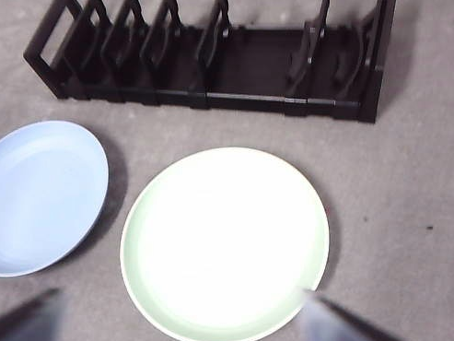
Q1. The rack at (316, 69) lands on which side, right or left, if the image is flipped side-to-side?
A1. left

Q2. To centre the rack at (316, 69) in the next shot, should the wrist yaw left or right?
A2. right

